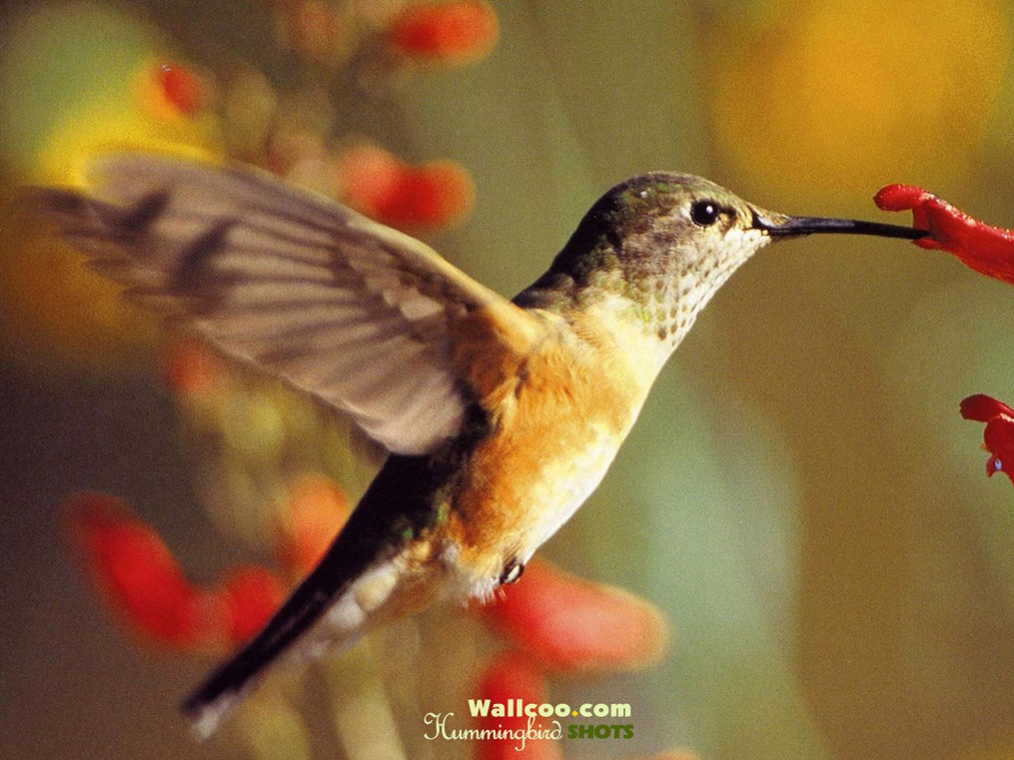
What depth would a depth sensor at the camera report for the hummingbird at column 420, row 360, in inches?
The camera is 7.9 in from the hummingbird at column 420, row 360.

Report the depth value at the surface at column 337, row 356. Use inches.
Estimated at 7.6 in.

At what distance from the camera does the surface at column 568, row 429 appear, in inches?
Looks like 8.1 in.

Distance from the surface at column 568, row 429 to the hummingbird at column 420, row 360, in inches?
About 0.7 in, straight-line.

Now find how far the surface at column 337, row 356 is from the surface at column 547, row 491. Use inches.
~1.1 in

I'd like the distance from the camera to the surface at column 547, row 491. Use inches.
The depth is 8.1 in.

